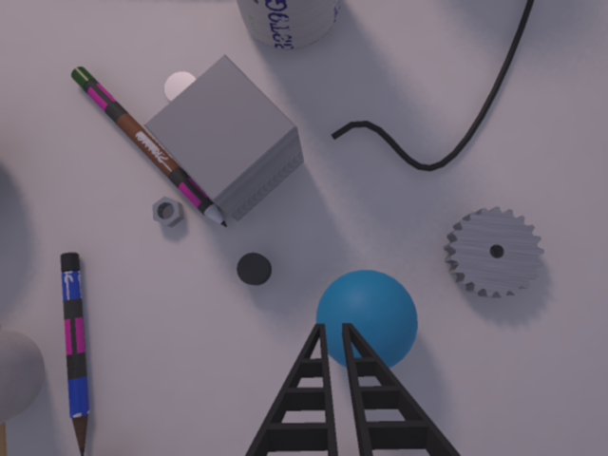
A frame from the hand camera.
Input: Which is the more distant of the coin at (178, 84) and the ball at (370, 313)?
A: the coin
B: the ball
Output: A
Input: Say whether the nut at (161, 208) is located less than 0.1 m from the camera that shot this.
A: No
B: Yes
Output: A
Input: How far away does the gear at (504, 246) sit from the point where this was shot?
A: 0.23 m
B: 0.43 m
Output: A
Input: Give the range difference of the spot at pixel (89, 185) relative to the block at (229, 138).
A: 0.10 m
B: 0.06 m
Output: B
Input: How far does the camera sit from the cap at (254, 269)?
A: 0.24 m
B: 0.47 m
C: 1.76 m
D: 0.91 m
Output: A
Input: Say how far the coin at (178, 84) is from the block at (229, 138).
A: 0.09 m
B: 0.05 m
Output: A
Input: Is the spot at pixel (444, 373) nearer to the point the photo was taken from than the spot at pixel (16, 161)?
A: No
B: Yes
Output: B
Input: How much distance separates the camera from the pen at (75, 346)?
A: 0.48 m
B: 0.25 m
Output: B
